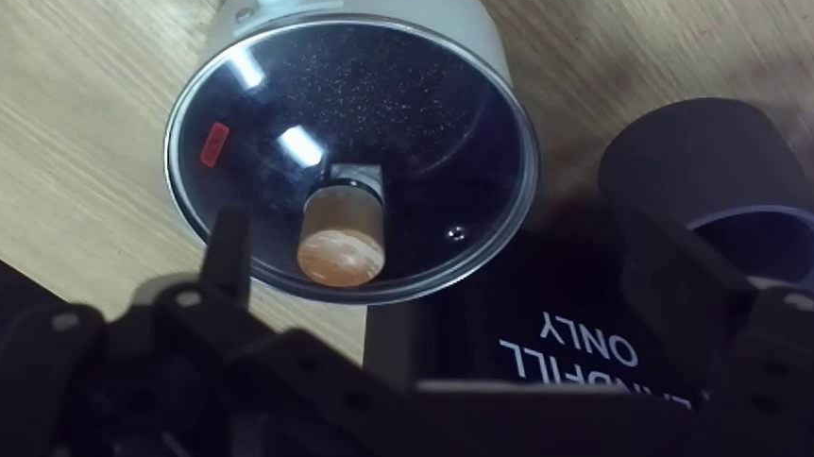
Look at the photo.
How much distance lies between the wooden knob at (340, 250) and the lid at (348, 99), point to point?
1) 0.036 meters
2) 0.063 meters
2)
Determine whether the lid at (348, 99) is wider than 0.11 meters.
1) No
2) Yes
2)
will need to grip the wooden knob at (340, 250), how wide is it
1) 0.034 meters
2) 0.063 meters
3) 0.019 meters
1)
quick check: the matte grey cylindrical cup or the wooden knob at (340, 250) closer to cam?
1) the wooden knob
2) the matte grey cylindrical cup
1)
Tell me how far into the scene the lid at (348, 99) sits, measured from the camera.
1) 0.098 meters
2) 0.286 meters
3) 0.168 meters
2)
